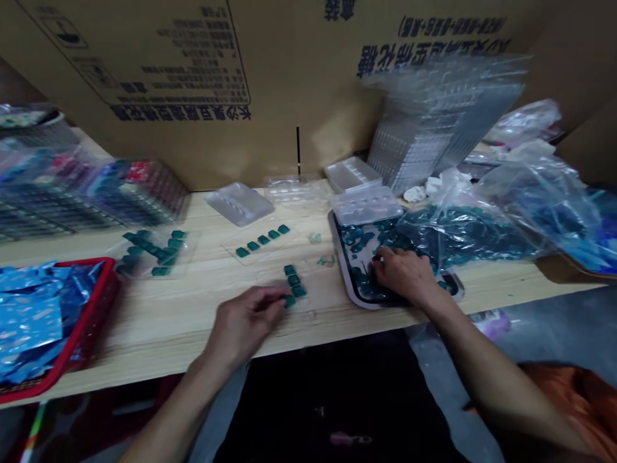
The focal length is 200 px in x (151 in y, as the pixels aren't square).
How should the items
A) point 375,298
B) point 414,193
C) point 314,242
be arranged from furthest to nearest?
point 414,193 → point 314,242 → point 375,298

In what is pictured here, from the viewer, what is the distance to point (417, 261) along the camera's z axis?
12.85 inches

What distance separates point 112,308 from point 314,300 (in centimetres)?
34.3

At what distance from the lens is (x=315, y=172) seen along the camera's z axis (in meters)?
0.576

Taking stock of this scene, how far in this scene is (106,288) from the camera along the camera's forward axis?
0.346m

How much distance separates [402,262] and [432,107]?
1.171 feet

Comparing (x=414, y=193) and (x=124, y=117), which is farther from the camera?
(x=414, y=193)

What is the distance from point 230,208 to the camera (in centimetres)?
50.5

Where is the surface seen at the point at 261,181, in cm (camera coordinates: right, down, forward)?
(-12.4, -17.7, 55.5)

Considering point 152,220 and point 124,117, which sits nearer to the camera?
point 124,117

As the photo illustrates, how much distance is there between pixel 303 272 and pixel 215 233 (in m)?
0.238

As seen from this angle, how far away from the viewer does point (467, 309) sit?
332mm

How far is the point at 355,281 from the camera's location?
37.2 centimetres

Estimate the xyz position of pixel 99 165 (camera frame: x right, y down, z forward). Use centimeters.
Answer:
(-43.1, -18.1, 43.8)

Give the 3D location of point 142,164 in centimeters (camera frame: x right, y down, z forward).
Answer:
(-34.9, -18.7, 44.5)

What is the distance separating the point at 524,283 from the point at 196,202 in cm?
76.4

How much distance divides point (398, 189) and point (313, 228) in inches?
10.19

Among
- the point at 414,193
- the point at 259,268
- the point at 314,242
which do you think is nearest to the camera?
the point at 259,268

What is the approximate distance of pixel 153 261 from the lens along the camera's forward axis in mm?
414

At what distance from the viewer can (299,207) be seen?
1.711 ft

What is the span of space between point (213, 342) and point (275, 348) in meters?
0.118

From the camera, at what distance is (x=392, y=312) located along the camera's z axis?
336 millimetres
